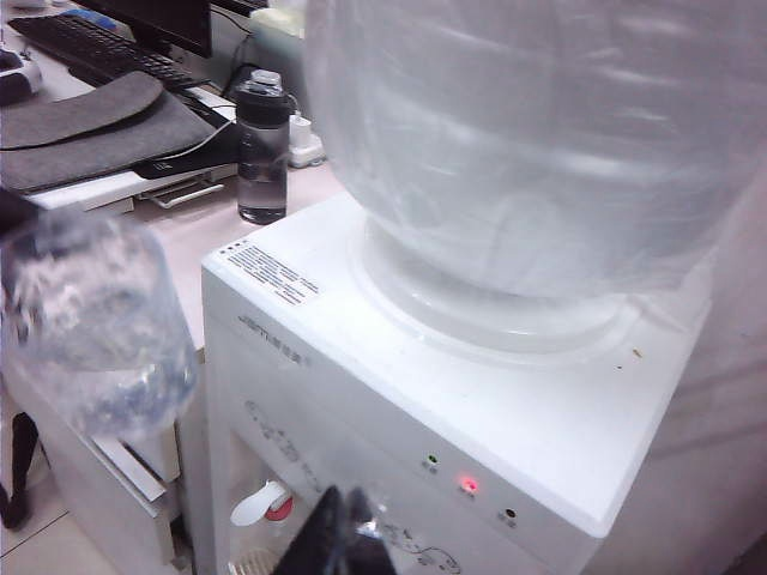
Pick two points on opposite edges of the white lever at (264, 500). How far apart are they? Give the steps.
Actual size ≈ 4.5 cm
Edge pixels: (234, 523), (285, 486)
Size in the image = √((285 − 234)² + (523 − 486)²) = 63 px
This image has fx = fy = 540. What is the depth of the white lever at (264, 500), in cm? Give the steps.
Depth = focal length × actual size / size in the image = 540 × 4.5 / 63 = 38.6 cm
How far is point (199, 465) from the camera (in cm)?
67.0
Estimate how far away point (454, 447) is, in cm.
28.9
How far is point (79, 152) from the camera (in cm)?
73.3
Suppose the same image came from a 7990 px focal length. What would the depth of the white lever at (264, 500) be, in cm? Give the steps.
Depth = focal length × actual size / size in the image = 7990 × 4.5 / 63 = 570.7 cm
